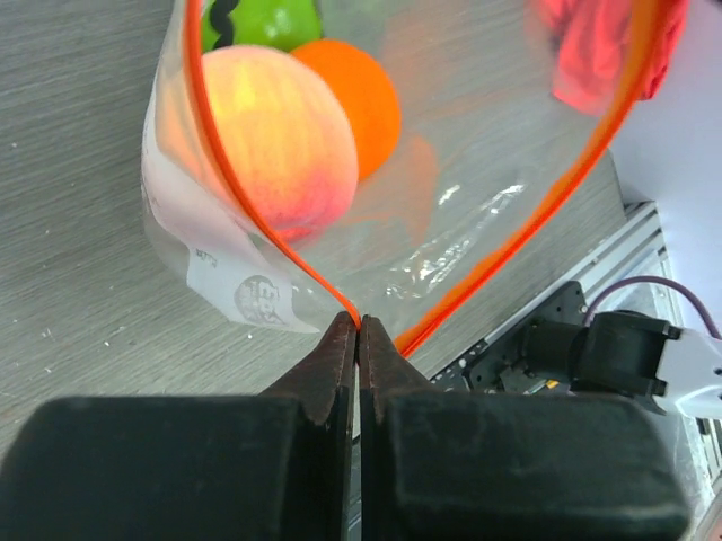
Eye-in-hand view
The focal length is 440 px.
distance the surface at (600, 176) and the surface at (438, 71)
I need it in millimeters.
The distance is about 276 millimeters.
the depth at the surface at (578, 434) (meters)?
Close to 0.033 meters.
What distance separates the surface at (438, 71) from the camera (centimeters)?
42.5 centimeters or so.
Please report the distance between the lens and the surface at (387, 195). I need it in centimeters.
It's roughly 40.4 centimeters from the lens.
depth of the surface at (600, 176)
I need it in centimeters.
It's 55.9 centimeters away.
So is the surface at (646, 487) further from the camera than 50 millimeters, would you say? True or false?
False
